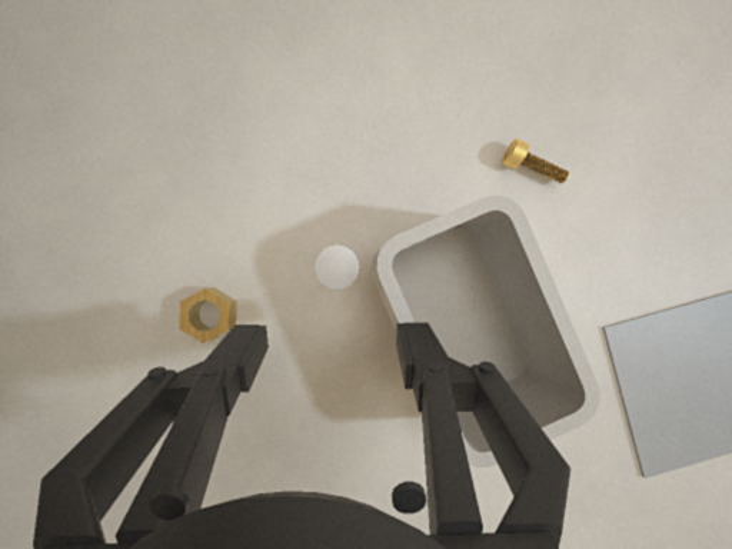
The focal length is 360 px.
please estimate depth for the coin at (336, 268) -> approximately 0.208 meters
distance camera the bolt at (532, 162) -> approximately 0.204 meters
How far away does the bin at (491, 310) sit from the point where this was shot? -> approximately 0.210 meters
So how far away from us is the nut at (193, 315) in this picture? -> approximately 0.200 meters
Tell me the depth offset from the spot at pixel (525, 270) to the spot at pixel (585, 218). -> approximately 0.052 meters
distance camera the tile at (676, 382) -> approximately 0.213 meters
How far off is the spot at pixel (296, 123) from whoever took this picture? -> approximately 0.210 meters
